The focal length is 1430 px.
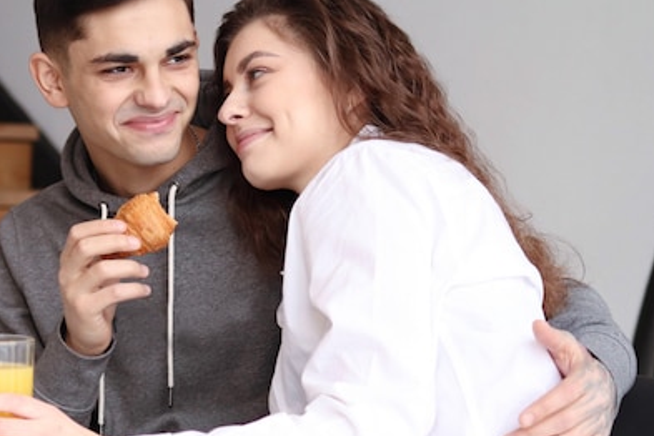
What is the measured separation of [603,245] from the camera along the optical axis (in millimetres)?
2669

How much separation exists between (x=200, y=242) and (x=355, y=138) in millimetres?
406

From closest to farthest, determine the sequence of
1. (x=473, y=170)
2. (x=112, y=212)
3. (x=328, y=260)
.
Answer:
(x=328, y=260)
(x=473, y=170)
(x=112, y=212)

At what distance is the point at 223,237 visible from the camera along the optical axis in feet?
6.63

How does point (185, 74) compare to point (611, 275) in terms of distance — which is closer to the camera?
point (185, 74)

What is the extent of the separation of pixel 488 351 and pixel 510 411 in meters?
0.06

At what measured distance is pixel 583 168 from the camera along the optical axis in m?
2.71

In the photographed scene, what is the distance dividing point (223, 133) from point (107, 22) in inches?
9.0

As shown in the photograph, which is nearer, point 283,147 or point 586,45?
point 283,147

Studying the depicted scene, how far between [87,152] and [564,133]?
1013 mm

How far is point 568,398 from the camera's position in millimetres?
1425

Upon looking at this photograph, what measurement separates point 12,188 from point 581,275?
7.77 ft

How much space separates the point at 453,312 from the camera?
1415 millimetres

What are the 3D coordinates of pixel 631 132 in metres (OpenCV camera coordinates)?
(0.55, -0.16, 2.62)

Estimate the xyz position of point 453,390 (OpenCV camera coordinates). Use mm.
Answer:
(122, 167, 1390)

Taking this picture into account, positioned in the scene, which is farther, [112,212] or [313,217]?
[112,212]

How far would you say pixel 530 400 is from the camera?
1425 mm

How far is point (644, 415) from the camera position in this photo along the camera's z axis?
4.93 ft

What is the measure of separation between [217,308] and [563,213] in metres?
0.97

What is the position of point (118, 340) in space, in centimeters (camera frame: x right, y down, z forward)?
(-29, 17, 199)

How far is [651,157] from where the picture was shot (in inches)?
102

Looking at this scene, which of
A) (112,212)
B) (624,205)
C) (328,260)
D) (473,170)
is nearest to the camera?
(328,260)

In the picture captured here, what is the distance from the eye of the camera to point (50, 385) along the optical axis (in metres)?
1.76
